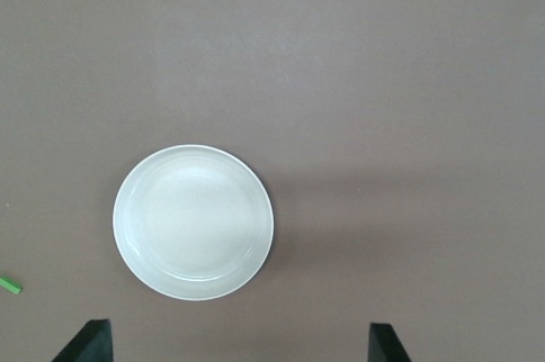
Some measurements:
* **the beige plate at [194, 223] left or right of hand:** left
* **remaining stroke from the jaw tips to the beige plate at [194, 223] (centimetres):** 39.2
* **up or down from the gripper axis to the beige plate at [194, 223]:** down
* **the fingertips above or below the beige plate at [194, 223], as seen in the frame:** below
